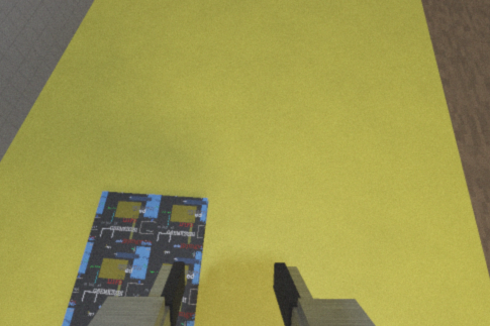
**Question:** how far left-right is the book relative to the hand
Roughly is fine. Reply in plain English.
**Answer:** Close to 9 cm left.

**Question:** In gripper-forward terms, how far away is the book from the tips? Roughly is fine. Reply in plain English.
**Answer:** Looks like 12 cm.

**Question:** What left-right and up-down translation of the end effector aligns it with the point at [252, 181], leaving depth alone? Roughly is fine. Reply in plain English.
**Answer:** Move 3 cm right and 1 cm up.

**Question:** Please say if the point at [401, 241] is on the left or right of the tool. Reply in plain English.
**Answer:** Easy: right.

